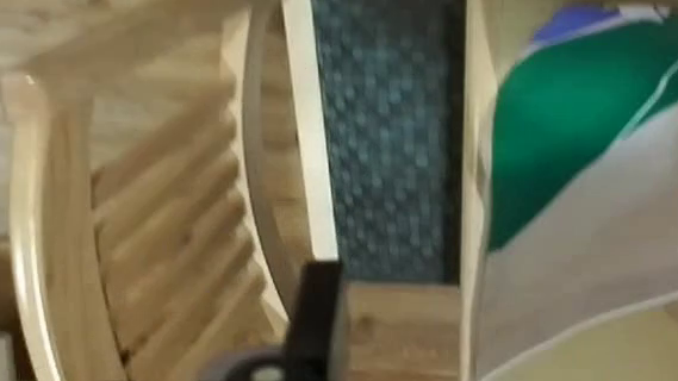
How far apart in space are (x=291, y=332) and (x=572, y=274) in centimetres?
23.7

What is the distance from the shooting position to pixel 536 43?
0.549m

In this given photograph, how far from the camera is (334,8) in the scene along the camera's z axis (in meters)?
0.910

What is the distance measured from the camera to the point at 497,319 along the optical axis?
353mm

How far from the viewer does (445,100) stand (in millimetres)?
923

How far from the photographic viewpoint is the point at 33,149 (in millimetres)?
565

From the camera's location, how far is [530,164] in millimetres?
466

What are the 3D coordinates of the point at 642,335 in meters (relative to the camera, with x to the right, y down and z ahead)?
(0.195, 0.093, 0.542)

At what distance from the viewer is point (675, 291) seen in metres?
0.284

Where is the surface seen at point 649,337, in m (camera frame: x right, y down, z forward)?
(0.199, 0.094, 0.542)

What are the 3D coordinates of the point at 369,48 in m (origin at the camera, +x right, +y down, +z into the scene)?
(0.034, -0.148, 0.917)

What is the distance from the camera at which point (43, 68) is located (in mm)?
576

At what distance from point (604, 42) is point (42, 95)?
344 millimetres

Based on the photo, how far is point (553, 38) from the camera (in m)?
0.541
